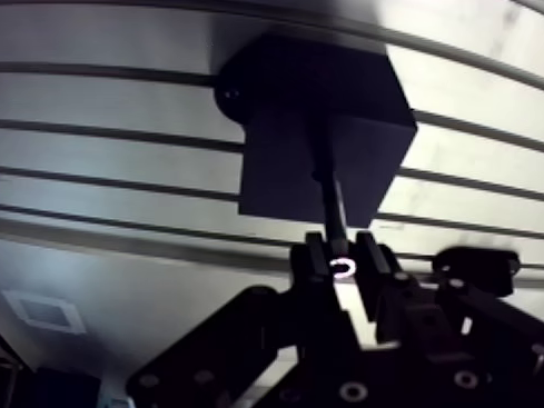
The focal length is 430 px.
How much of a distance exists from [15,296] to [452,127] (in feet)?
1.589

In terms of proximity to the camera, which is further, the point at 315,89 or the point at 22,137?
the point at 22,137

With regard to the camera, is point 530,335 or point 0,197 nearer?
point 530,335

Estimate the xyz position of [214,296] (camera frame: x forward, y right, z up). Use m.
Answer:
(0.412, -0.057, -0.091)

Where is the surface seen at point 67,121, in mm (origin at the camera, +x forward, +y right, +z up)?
(265, -140, 57)

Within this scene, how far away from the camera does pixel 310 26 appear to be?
0.719 feet

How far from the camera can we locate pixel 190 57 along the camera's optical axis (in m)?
0.233

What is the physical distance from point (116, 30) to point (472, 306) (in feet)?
0.728

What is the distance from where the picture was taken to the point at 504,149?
28.1cm

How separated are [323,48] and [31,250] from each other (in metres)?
0.318

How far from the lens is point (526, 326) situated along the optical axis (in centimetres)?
10.6

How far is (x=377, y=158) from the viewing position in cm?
19.8

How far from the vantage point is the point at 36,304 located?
1.444 feet

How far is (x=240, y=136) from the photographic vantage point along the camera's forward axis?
0.278m

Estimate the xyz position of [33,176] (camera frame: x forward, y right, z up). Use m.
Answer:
(0.307, -0.192, 0.023)

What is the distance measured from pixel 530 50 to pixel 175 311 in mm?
402

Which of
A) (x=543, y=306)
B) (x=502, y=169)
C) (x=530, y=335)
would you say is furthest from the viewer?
(x=543, y=306)

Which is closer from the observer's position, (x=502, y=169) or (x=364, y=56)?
(x=364, y=56)

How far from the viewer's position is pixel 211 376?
3.84 inches

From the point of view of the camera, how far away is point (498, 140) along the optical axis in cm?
27.6

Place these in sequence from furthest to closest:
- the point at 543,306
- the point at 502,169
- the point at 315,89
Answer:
1. the point at 543,306
2. the point at 502,169
3. the point at 315,89

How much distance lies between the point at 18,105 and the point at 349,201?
0.750 ft

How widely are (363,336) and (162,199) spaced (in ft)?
0.962
